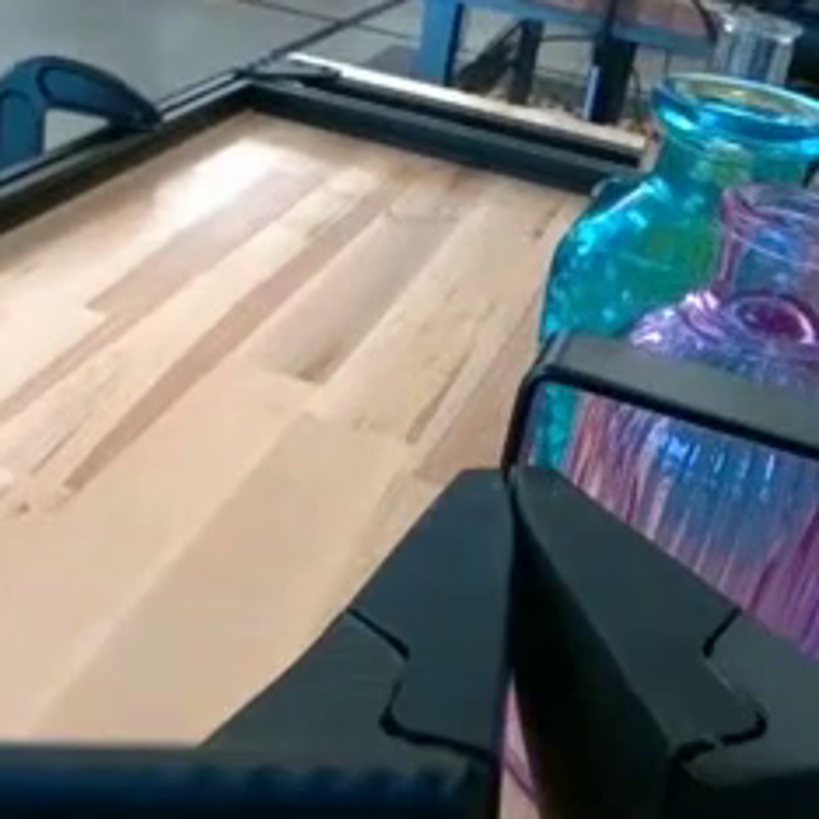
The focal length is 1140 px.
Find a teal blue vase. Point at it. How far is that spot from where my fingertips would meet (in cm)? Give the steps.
Where the fingertips would meet: pixel (518, 523), depth: about 11.0 cm
Teal blue vase: pixel (750, 134), depth: about 26.2 cm
Ahead = object depth - fingertip depth = 26.2 - 11.0 = 15.2 cm
Right of the fingertips: about 6.8 cm
Down from the fingertips: about -6.3 cm
Total distance = sqrt(ahead^2 + right^2 + down^2) = sqrt(15.2^2 + 6.8^2 + (-6.3)^2) = 17.8 cm
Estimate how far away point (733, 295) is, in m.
0.205
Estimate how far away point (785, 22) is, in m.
0.511
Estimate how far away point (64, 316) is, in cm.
48.5
